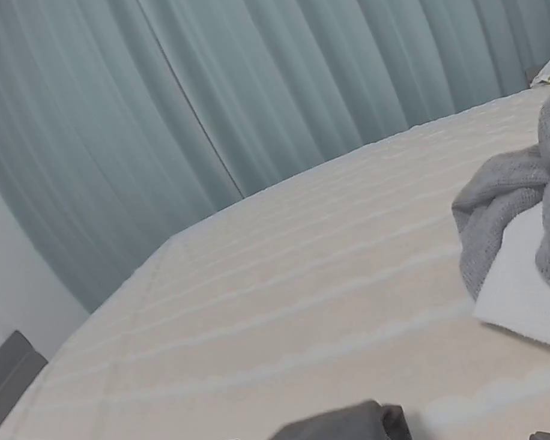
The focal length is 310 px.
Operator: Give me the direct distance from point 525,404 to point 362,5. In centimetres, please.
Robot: approx 132.7 centimetres
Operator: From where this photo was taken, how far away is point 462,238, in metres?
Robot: Its depth is about 0.228 metres.
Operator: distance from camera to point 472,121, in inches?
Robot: 26.1 inches, roughly.
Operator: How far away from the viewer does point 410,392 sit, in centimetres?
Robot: Point 410,392 sits about 14.2 centimetres away.
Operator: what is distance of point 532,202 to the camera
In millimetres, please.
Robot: That's 169 millimetres.
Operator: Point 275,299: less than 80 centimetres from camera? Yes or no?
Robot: yes
